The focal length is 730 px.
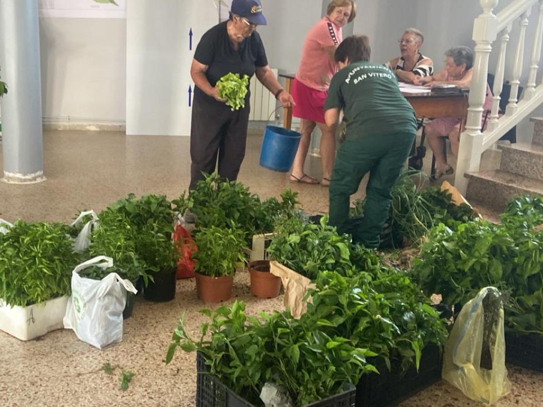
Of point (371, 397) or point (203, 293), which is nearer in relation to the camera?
point (371, 397)

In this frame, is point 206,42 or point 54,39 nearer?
point 206,42

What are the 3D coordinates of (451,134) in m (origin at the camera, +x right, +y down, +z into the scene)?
(1.51, -0.59, 6.34)

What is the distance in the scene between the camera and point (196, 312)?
12.2 ft

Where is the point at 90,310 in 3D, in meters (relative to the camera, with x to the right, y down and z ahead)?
(-0.80, 0.48, 3.18)

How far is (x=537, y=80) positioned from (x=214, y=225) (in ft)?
18.2

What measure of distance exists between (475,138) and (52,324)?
12.1ft

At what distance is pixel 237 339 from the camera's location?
2562 millimetres

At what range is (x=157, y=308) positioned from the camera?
3.73m

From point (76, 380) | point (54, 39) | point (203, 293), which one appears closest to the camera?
point (76, 380)

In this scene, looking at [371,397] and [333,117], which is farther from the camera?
[333,117]

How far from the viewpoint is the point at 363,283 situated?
3.00m

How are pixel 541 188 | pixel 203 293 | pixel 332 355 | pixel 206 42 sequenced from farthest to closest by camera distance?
1. pixel 541 188
2. pixel 206 42
3. pixel 203 293
4. pixel 332 355

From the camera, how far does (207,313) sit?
2672 mm

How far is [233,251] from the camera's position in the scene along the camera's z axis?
3.77 m

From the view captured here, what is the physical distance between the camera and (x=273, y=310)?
3.85m

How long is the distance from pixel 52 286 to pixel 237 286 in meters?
1.21

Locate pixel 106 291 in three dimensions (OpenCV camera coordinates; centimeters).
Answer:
(-72, 39, 314)

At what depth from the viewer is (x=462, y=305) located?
323 centimetres

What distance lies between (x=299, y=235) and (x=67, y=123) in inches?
216

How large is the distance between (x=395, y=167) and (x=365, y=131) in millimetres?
285

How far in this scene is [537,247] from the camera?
3.19m

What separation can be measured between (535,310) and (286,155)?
238 cm
